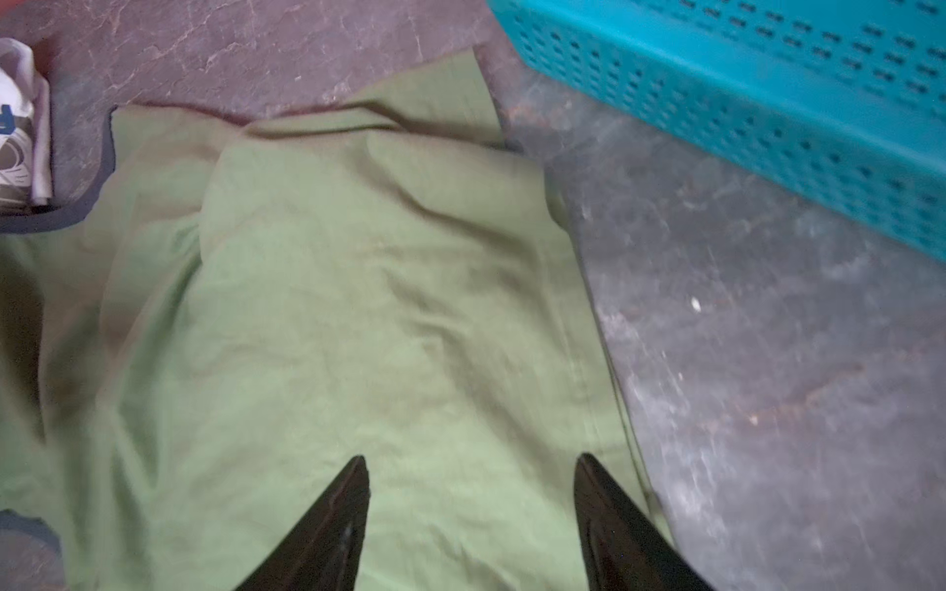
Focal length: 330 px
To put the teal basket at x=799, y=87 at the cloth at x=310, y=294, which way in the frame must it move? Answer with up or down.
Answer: Down.
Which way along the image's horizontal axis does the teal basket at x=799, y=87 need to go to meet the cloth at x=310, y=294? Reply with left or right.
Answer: Left.
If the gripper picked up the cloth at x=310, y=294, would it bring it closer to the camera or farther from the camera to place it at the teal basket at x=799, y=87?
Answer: Closer.
